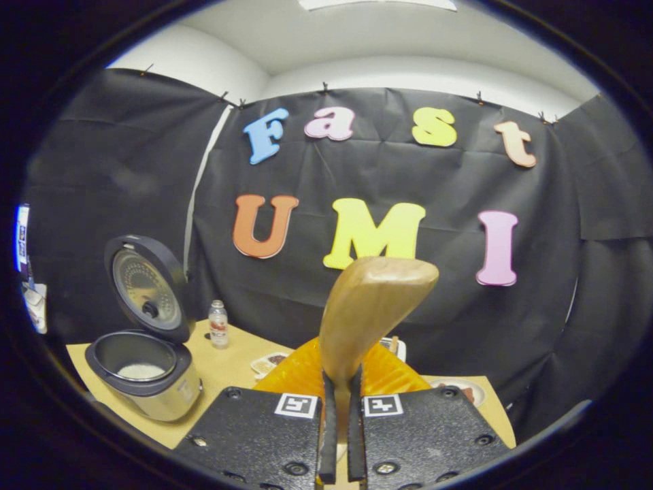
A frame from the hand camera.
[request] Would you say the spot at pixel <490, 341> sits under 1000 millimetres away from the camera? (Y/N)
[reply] Y
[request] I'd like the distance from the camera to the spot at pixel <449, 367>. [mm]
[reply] 622 millimetres
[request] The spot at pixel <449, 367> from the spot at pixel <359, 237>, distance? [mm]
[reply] 699 millimetres
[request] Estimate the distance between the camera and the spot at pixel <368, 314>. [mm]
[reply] 77 millimetres
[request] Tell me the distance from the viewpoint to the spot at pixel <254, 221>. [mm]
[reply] 948 millimetres
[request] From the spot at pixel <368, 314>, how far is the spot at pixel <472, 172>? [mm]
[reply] 907 millimetres
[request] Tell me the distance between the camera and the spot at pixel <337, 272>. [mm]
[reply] 820 millimetres
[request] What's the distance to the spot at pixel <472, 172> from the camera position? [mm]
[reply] 687 millimetres
